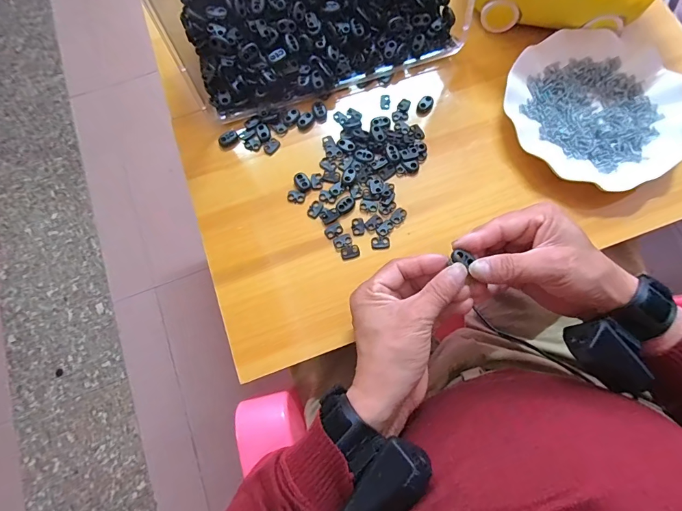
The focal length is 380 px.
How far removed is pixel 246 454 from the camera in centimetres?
33.1

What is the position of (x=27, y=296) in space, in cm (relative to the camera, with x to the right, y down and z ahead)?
(-74.0, 9.7, 92.0)

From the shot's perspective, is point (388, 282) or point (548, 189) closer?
point (388, 282)

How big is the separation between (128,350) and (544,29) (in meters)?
0.956

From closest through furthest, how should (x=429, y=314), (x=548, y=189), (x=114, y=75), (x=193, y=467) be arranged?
(x=429, y=314), (x=548, y=189), (x=193, y=467), (x=114, y=75)

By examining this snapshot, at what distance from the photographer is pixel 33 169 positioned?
3.342ft

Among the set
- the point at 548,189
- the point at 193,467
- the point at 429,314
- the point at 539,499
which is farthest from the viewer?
the point at 193,467

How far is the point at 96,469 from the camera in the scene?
0.797 meters

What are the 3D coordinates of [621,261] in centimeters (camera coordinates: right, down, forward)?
(30.7, 0.7, 41.1)

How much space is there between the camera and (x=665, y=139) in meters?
0.380

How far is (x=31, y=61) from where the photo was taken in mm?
1124

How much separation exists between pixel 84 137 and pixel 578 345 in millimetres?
1217

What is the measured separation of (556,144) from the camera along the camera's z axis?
15.42 inches

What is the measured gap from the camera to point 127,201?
0.965m

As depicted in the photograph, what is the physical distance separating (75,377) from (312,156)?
0.809 meters

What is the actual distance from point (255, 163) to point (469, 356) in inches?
12.02

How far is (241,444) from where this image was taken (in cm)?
33.4

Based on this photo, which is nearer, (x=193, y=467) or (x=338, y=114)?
(x=338, y=114)

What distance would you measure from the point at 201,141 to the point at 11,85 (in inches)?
43.45

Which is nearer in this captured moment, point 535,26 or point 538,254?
point 538,254

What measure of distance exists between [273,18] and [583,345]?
418mm

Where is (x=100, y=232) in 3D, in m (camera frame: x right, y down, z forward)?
(-0.590, -0.058, 0.951)

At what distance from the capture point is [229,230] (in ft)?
1.279
